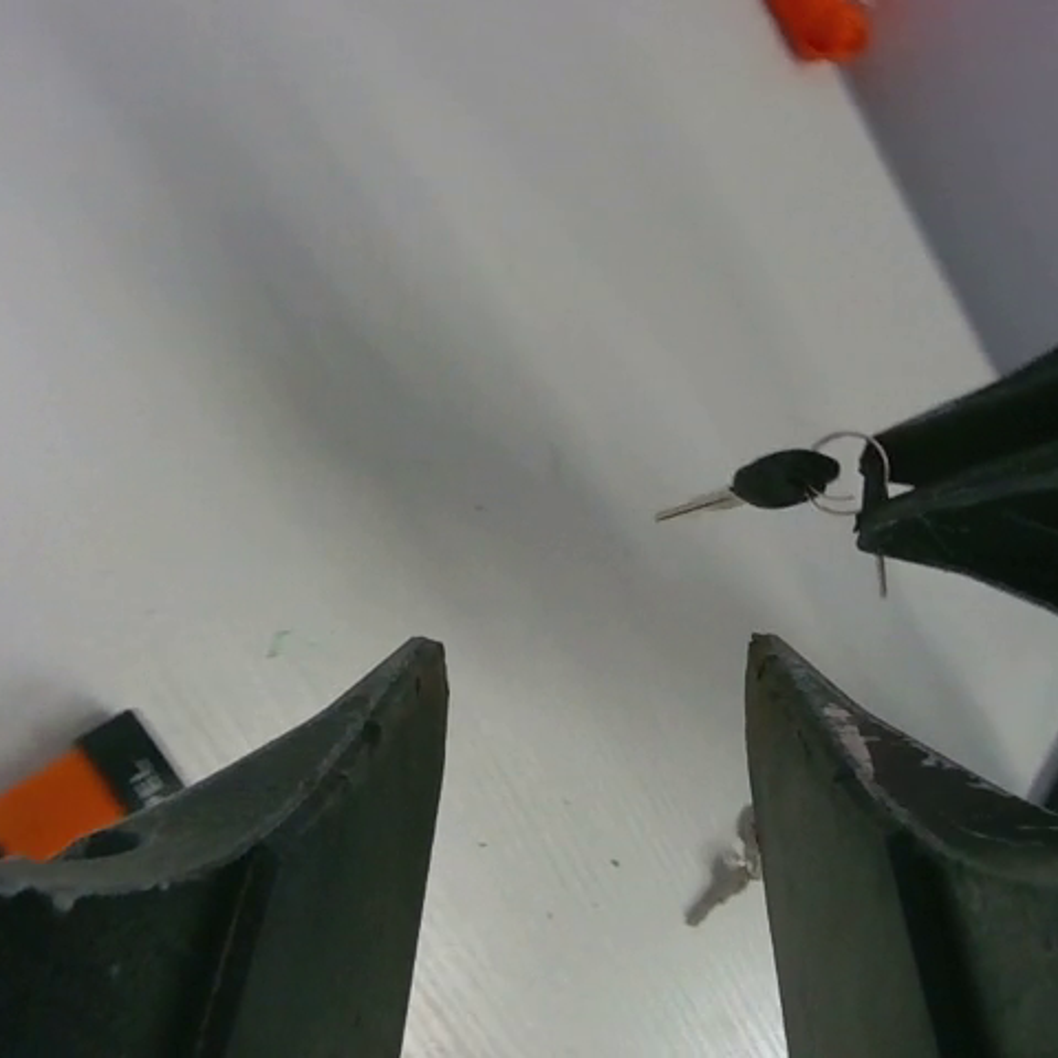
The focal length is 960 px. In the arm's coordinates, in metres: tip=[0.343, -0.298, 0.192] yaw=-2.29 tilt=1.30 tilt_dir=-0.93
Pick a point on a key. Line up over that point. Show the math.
Key: pixel (787, 474)
Going straight down, the gripper lands at: (243, 762)
Gap right in the image ≈ 0.095 m
Gap up in the image ≈ 0.068 m
Image right, in the arm's axes = (cos(yaw), sin(yaw)) = (cos(-2.29), sin(-2.29)) = (-0.659, -0.752)
Image up, in the arm's axes = (-sin(yaw), cos(yaw)) = (0.752, -0.659)
Move = gap right × image right + gap up × image up = 0.095 × (-0.659, -0.752) + 0.068 × (0.752, -0.659) = (-0.011, -0.116) m
New position = tip + move = (0.343, -0.298) + (-0.011, -0.116) = (0.332, -0.414) m
Length of the move = √((-0.011)² + (-0.116)²) = 0.117 m
Already lined up (within 0.02 m)? 0.117 ≥ 0.02, so no
